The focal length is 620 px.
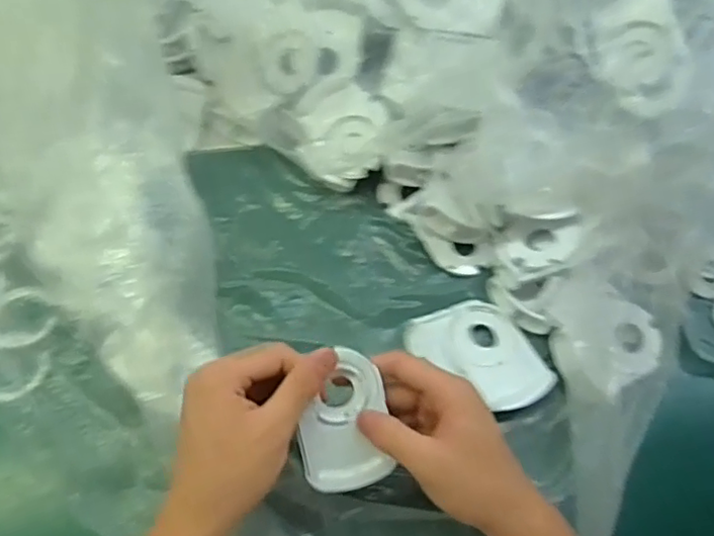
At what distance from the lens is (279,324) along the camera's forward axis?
1.584ft

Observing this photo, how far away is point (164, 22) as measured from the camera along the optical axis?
0.569 meters

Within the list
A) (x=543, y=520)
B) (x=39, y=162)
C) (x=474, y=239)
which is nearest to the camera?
(x=543, y=520)

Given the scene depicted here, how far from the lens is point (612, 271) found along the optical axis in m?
0.472

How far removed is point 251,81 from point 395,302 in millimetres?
231

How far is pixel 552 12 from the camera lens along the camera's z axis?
1.641 ft

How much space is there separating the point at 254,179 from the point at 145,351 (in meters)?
0.185

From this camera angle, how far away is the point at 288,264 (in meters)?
0.503

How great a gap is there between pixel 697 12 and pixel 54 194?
1.657 feet

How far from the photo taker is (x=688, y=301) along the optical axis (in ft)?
1.663

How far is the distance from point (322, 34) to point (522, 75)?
0.175 metres

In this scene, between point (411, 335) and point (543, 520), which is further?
point (411, 335)

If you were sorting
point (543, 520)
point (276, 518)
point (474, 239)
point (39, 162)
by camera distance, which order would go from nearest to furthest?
point (543, 520)
point (276, 518)
point (39, 162)
point (474, 239)

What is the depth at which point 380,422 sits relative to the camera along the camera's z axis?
371 millimetres

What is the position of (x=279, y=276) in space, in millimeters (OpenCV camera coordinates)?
(-62, 7, 498)

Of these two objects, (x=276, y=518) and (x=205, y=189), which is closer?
(x=276, y=518)

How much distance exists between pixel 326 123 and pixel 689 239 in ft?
1.025

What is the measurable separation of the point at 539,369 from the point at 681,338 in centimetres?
12.3

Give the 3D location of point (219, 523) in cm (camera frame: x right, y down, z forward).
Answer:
(-7.3, 13.6, 33.1)

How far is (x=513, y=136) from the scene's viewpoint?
468 mm

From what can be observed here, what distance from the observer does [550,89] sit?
1.612ft

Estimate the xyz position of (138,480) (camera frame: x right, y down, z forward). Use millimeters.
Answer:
(-147, 143, 418)
